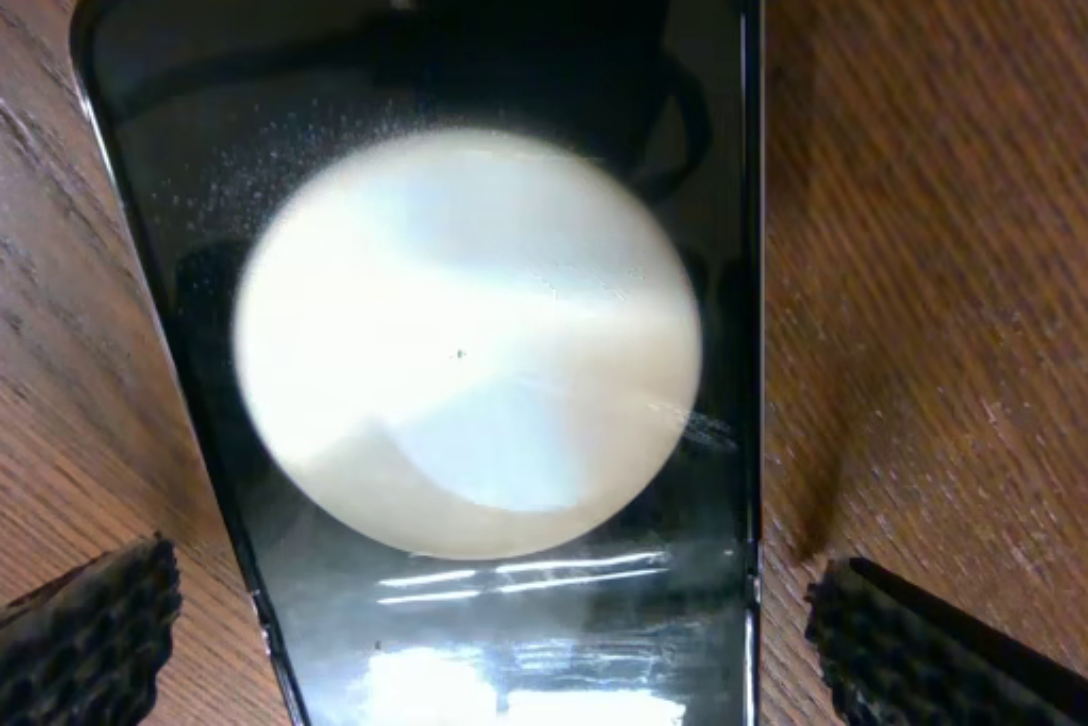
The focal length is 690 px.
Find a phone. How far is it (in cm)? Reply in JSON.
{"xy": [260, 64], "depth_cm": 7.9}
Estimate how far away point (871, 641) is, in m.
0.087
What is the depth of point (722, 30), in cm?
7.7
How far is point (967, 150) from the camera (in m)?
0.082
